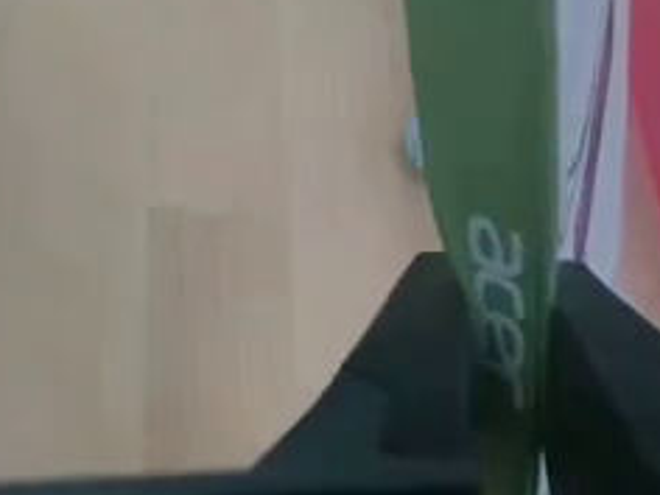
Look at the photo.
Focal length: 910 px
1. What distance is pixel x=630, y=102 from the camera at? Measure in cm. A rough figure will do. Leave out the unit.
40
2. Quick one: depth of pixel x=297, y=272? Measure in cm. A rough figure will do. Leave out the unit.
31
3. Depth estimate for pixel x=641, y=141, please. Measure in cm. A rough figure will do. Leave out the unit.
39
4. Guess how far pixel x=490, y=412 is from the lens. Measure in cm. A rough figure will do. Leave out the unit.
9
